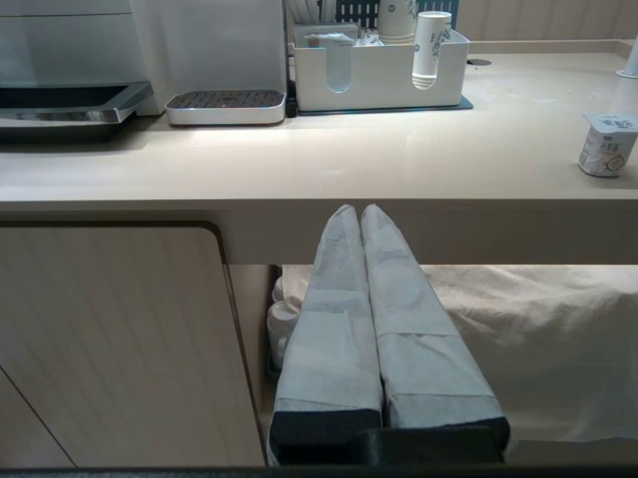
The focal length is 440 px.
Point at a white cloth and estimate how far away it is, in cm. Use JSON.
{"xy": [562, 326], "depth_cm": 77.0}
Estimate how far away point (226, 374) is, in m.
0.694
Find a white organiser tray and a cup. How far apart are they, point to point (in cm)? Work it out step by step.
White organiser tray: at (382, 88), depth ≈ 70.5 cm
Cup: at (393, 20), depth ≈ 70.5 cm
Difference in the image plane ≈ 11.3 cm
Depth difference = 70.5 − 70.5 = 0.0 cm
Straight-line distance = √(difference in the image plane² + depth difference²) = √(11.3² + 0.0²) = 11.3 cm
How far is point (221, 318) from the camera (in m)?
0.615
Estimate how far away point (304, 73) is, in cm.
68.2
